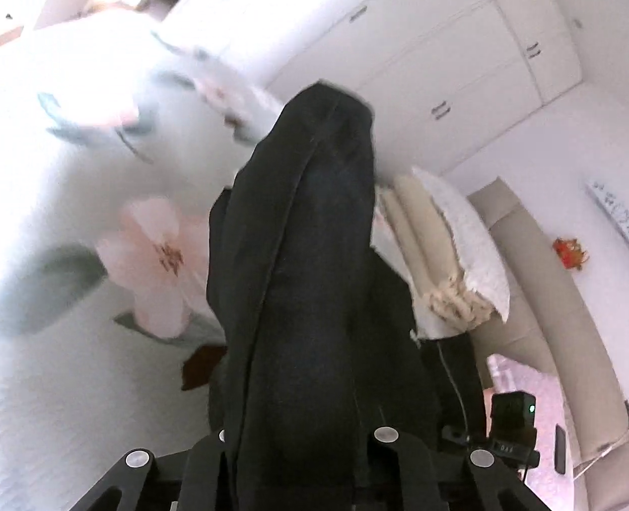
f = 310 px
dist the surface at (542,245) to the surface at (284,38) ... 187.8 centimeters.
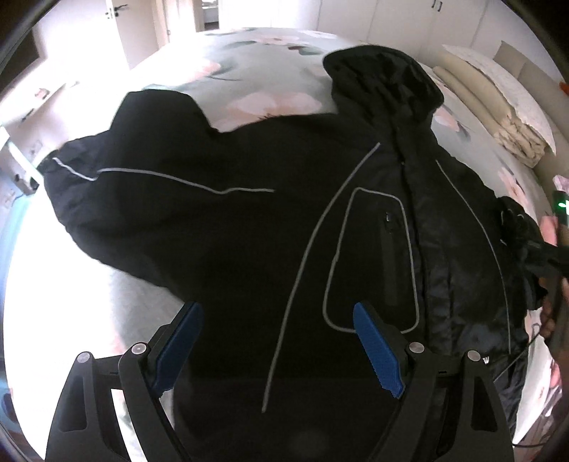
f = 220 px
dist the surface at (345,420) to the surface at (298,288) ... 13.5 centimeters.
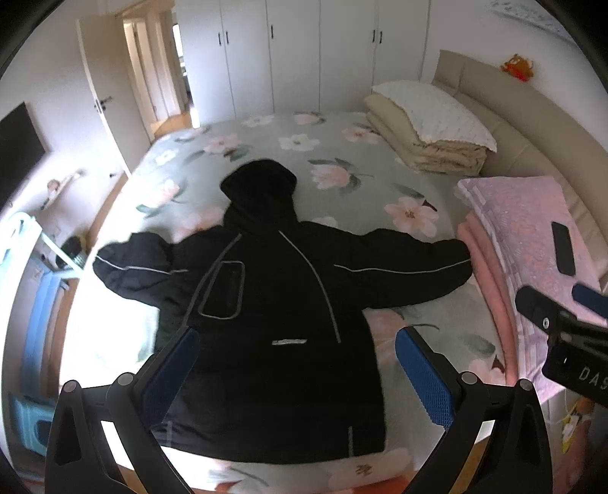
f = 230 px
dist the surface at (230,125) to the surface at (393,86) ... 99.6 centimeters.
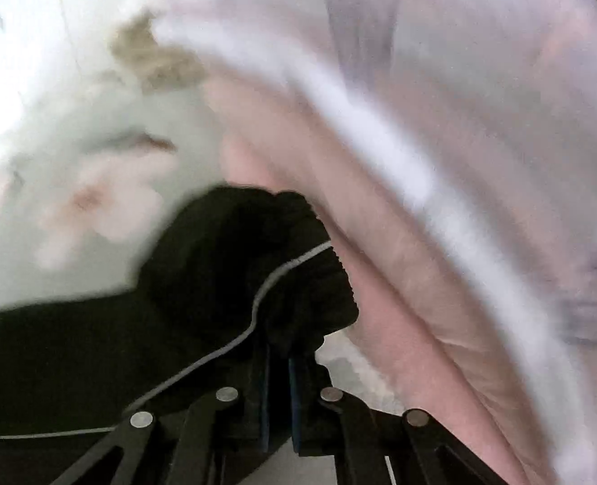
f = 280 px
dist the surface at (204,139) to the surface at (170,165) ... 7.5 centimeters.
